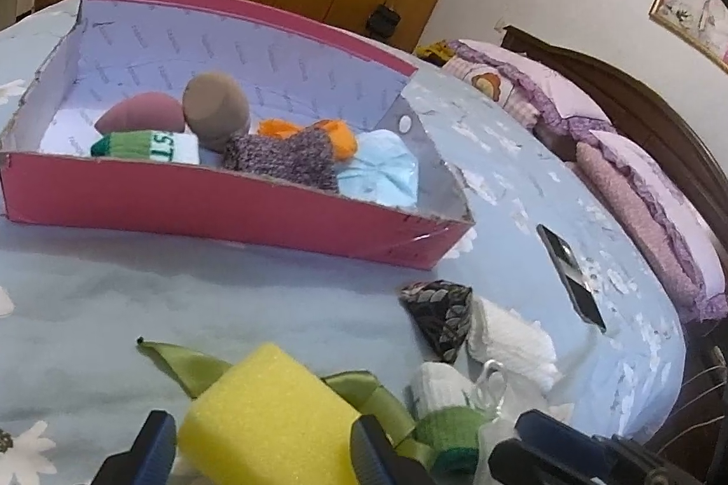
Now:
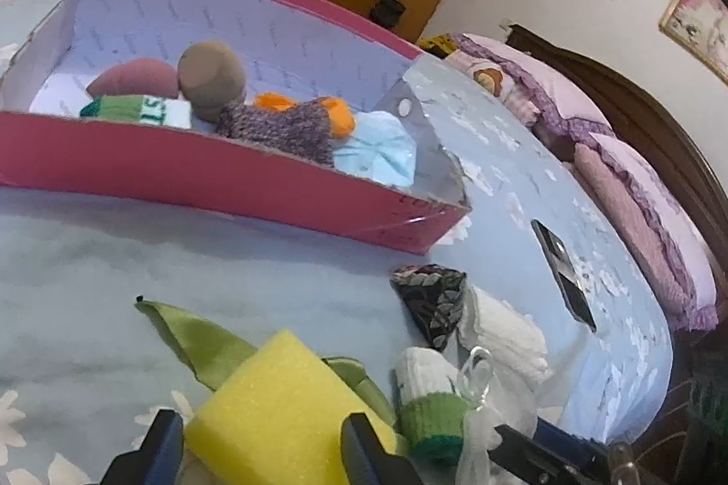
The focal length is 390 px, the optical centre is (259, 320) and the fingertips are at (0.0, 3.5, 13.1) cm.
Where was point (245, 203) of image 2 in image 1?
[255, 232]
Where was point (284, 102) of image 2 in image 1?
[287, 128]
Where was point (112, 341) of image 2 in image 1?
[134, 372]
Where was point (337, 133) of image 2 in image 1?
[340, 156]
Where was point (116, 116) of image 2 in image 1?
[127, 153]
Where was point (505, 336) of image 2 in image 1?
[514, 344]
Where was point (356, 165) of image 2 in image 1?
[360, 187]
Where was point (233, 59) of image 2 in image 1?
[235, 90]
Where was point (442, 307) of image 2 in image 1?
[450, 322]
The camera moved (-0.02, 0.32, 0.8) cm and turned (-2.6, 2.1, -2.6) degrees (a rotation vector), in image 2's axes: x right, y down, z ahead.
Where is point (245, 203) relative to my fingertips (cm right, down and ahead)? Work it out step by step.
In image 1: (255, 232)
Lens distortion: too large to triangulate
Estimated depth ≈ 19.2 cm
Right of the camera = (x − centre x) × depth / focal length = (245 − 259) × 19.2 / 390 = -0.7 cm
Down from the camera = (y − centre y) × depth / focal length = (203 − 320) × 19.2 / 390 = -5.8 cm
Offset = (right, down, depth) − fingertips = (-0.7, -5.8, 19.2) − (0.0, 3.5, 13.1) = (-0.7, -9.3, 6.1) cm
Is that point where the fingertips would close? no
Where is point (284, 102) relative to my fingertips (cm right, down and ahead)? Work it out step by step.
In image 1: (287, 128)
Lens distortion: too large to triangulate
Estimated depth ≈ 22.9 cm
Right of the camera ≈ 1.7 cm
Down from the camera ≈ -14.5 cm
Offset = (right, down, depth) − fingertips = (1.7, -14.5, 22.9) − (0.0, 3.5, 13.1) = (1.7, -18.0, 9.8) cm
Is that point where the fingertips would close? no
